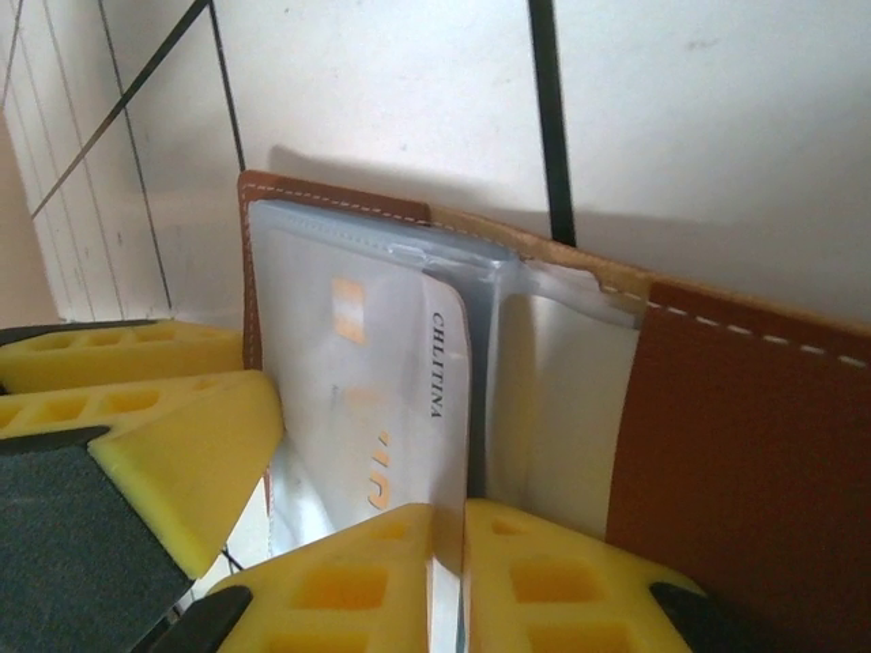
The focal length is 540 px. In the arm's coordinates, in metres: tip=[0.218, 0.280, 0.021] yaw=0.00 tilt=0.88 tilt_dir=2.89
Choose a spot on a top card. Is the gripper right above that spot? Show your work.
Top card: at (388, 395)
Spot straight below the gripper: (447, 530)
Error right in the image ≈ -0.011 m
Error up in the image ≈ 0.023 m
Image right, in the arm's axes = (cos(yaw), sin(yaw)) = (cos(0.00), sin(0.00)) = (1.000, 0.000)
Image up, in the arm's axes = (-sin(yaw), cos(yaw)) = (0.000, 1.000)
Move = error right · image right + error up · image up = -0.011 · (1.000, 0.000) + 0.023 · (0.000, 1.000) = (-0.011, 0.023) m
New position = tip + move = (0.218, 0.280) + (-0.011, 0.023) = (0.207, 0.303) m
Distance to move = √((-0.011)² + 0.023²) = 0.025 m
Lined up (within 0.02 m)? 0.025 ≥ 0.02, so no
